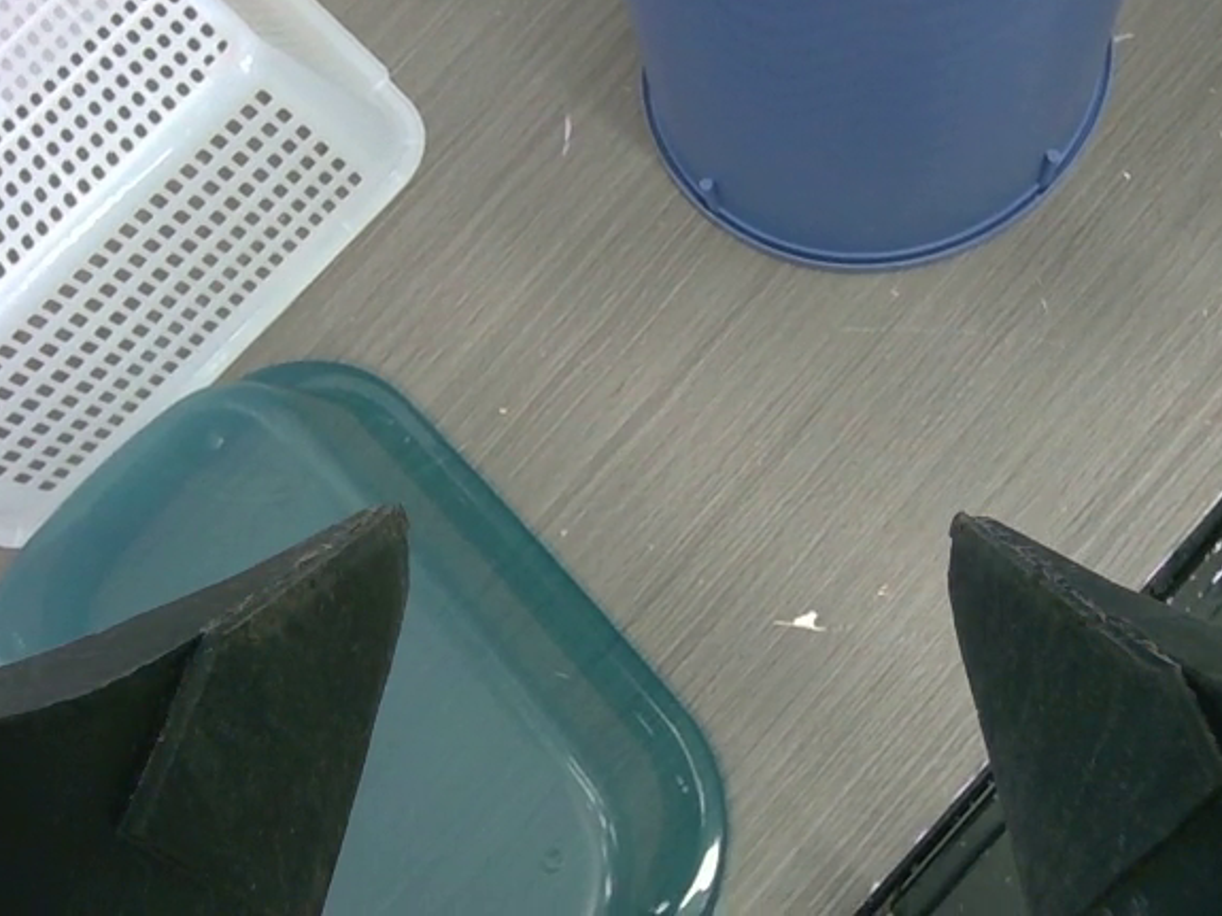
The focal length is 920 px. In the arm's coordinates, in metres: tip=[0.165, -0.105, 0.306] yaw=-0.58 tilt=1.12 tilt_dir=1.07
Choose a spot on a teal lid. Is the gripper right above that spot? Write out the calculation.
Teal lid: at (536, 808)
Where the gripper would land: (798, 599)
Offset right in the image ≈ -0.099 m
Offset up in the image ≈ -0.082 m
Image right, in the arm's axes = (cos(yaw), sin(yaw)) = (cos(-0.58), sin(-0.58)) = (0.836, -0.548)
Image up, in the arm's axes = (-sin(yaw), cos(yaw)) = (0.548, 0.836)
Move = offset right × image right + offset up × image up = -0.099 × (0.836, -0.548) + (-0.082) × (0.548, 0.836) = (-0.128, -0.014) m
Target = tip + move = (0.165, -0.105) + (-0.128, -0.014) = (0.037, -0.119) m
Length of the move = √((-0.128)² + (-0.014)²) = 0.129 m
Lined up (within 0.02 m)? 0.129 ≥ 0.02, so no
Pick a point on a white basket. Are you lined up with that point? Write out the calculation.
White basket: at (105, 149)
Where the gripper would land: (798, 599)
Offset right in the image ≈ -0.318 m
Offset up in the image ≈ 0.211 m
Image right, in the arm's axes = (cos(yaw), sin(yaw)) = (cos(-0.58), sin(-0.58)) = (0.836, -0.548)
Image up, in the arm's axes = (-sin(yaw), cos(yaw)) = (0.548, 0.836)
Move = offset right × image right + offset up × image up = -0.318 × (0.836, -0.548) + 0.211 × (0.548, 0.836) = (-0.150, 0.351) m
Target = tip + move = (0.165, -0.105) + (-0.150, 0.351) = (0.015, 0.246) m
Length of the move = √((-0.150)² + 0.351²) = 0.382 m
Lined up (within 0.02 m)? 0.382 ≥ 0.02, so no
